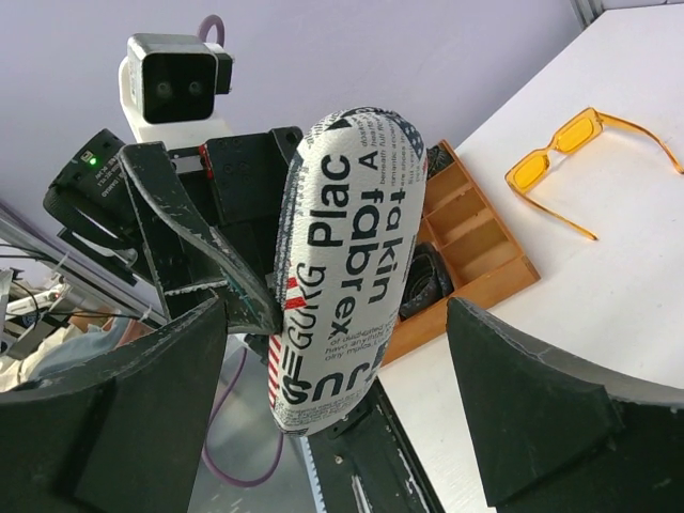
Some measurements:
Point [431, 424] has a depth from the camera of 46.6 centimeters.
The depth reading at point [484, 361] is 11.0 centimeters.
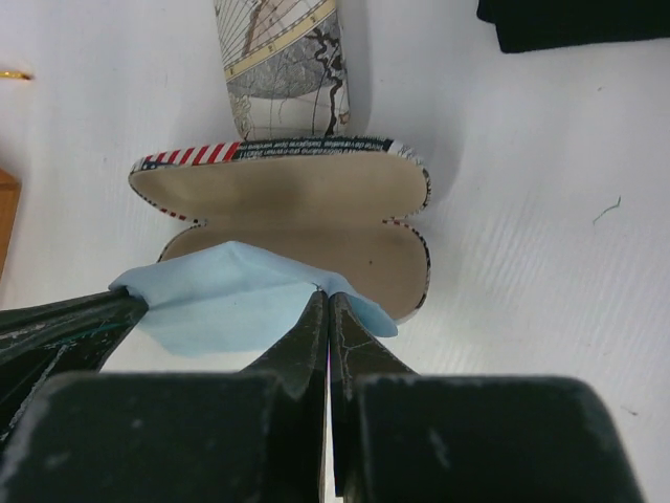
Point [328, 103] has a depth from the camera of 19.7 centimeters.
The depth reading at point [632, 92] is 18.8 centimeters.
